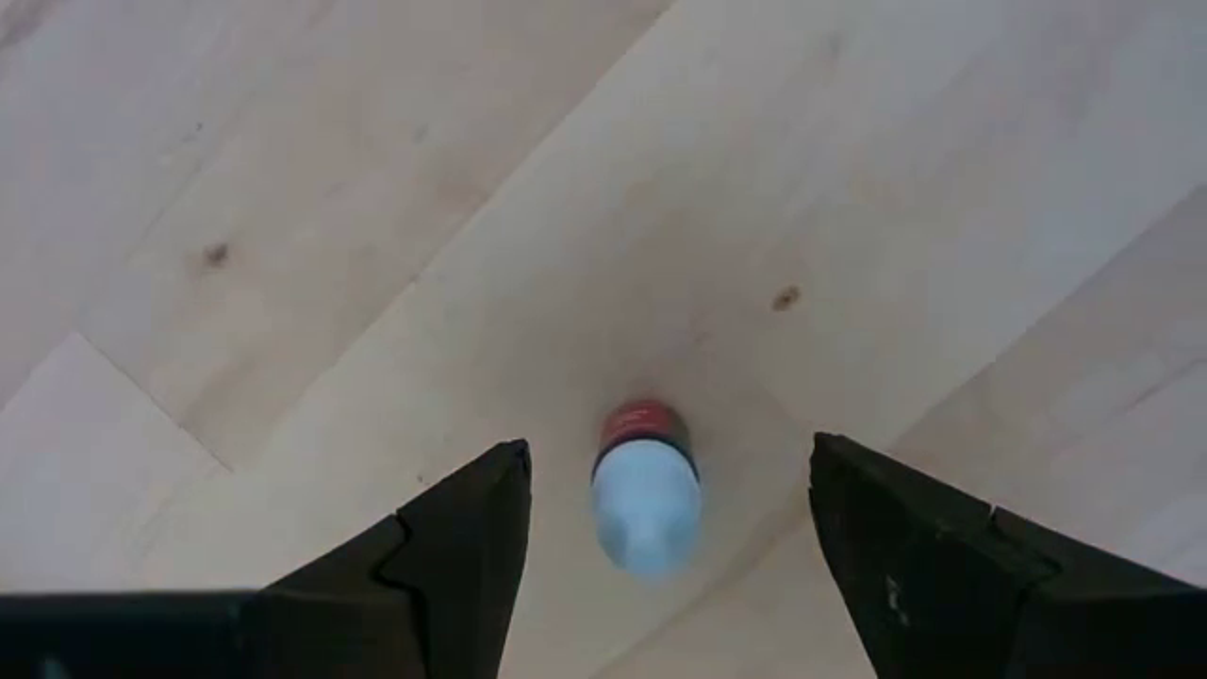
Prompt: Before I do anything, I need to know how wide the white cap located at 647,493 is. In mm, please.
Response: 19 millimetres.

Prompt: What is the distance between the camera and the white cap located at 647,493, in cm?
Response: 10.4 centimetres.

